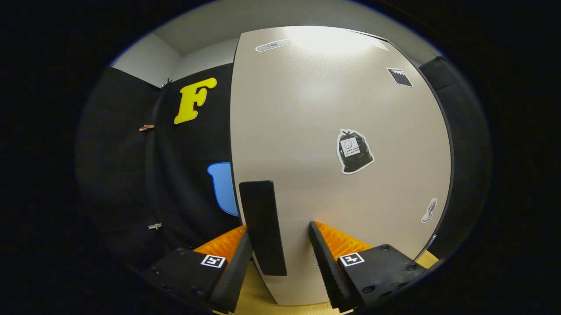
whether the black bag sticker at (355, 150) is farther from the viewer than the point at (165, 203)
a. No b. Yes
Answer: a
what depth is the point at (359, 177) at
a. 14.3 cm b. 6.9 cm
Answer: a
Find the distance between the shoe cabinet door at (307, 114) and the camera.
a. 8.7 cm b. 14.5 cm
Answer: b
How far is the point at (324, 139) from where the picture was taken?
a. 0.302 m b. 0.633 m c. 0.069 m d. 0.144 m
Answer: d
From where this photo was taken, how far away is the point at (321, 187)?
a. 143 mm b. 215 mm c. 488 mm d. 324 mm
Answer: a
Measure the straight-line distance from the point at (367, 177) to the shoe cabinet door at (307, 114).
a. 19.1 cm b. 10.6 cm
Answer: b
